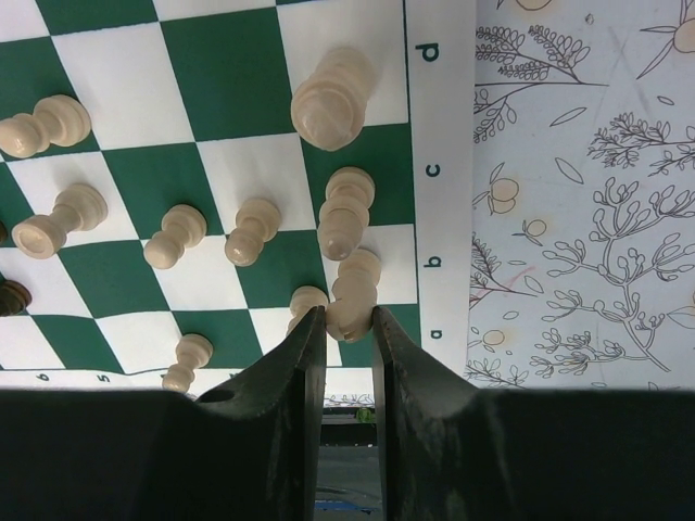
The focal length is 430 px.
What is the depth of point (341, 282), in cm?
15.3
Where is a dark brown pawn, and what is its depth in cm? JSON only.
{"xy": [15, 297], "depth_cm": 18.8}
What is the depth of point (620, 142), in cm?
13.6
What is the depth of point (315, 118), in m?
0.087
